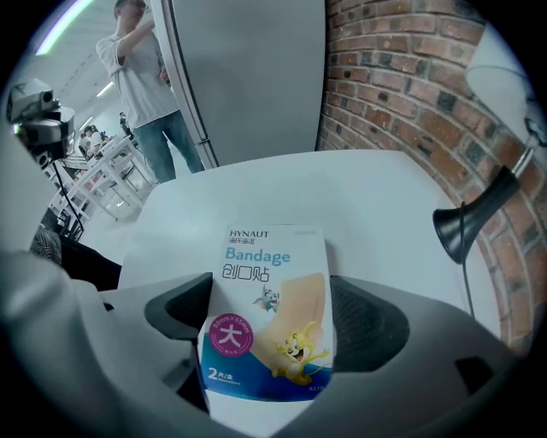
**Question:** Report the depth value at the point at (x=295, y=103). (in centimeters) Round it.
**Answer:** Around 41 cm

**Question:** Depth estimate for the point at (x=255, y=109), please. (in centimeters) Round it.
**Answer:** Around 41 cm

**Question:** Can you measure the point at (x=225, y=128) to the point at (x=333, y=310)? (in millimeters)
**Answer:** Around 594 mm

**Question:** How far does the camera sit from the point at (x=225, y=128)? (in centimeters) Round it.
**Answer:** Around 44 cm

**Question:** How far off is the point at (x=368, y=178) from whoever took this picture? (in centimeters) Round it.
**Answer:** Around 17 cm

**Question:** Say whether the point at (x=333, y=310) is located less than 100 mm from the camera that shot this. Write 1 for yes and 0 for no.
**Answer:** 1

